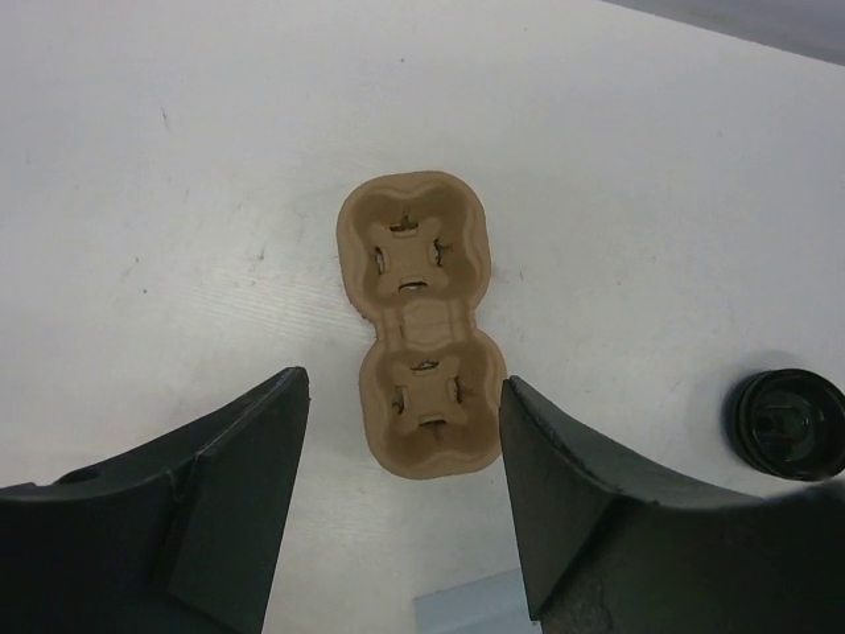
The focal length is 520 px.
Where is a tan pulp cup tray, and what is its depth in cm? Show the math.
Pixel: (412, 231)
Endpoints: (402, 174), (447, 474)
Span in pixels = sqrt((447 - 402)^2 + (474 - 174)^2) = 303 px
True span ≈ 21.3 cm
Depth = focal length * true span / span in pixels = 520 * 21.3 / 303 = 36.6 cm
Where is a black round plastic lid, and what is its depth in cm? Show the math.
Pixel: (787, 422)
Endpoints: (786, 370), (786, 478)
Span in pixels = 478 - 370 = 108 px
True span ≈ 8.8 cm
Depth = focal length * true span / span in pixels = 520 * 8.8 / 108 = 42.4 cm
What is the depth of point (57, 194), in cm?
40.2
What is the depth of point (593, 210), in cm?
45.0
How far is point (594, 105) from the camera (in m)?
0.45
